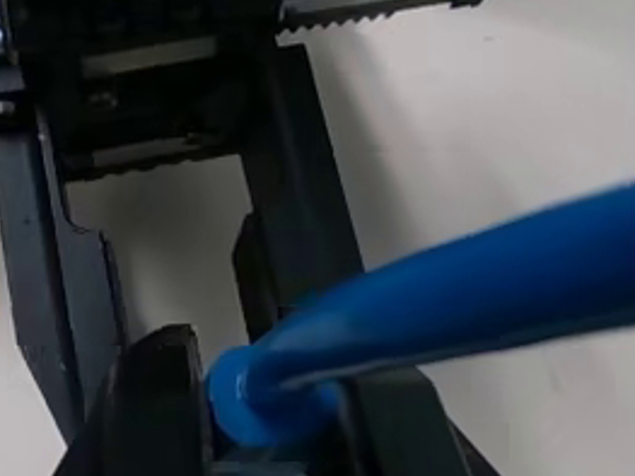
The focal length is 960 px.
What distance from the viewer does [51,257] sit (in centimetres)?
11.9

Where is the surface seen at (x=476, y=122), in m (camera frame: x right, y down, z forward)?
(0.030, -0.023, 0.196)

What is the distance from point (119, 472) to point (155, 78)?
0.247 feet

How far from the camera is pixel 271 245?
0.13m

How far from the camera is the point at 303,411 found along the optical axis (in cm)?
7.7

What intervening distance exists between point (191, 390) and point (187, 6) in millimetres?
61

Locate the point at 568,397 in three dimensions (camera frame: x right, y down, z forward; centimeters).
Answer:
(4.0, 2.6, 16.1)

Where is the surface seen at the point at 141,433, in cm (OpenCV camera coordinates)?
(-1.4, 1.5, 7.4)

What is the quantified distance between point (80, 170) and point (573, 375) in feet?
0.28

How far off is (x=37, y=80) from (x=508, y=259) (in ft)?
0.31

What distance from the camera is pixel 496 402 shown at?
158 mm

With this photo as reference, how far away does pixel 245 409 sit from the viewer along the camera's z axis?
0.253ft

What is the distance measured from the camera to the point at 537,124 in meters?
0.20

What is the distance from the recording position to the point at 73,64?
4.78 inches

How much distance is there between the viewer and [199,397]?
0.08 meters

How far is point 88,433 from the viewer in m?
0.07
